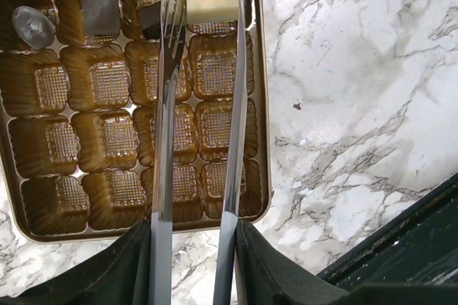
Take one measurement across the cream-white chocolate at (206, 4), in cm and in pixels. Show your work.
Actual size ≈ 2.3 cm
Opposite edges: (187, 4), (238, 4)
Size in pixels = 238 − 187 = 51 px
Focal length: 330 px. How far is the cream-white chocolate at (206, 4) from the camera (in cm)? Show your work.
Distance = focal length × actual size ÷ size in pixels = 330 × 2.3 ÷ 51 = 14.9 cm
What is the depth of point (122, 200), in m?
0.282
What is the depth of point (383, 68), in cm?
27.3
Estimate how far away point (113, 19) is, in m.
0.234
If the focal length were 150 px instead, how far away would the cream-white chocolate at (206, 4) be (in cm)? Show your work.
Distance = focal length × actual size ÷ size in pixels = 150 × 2.3 ÷ 51 = 6.8 cm
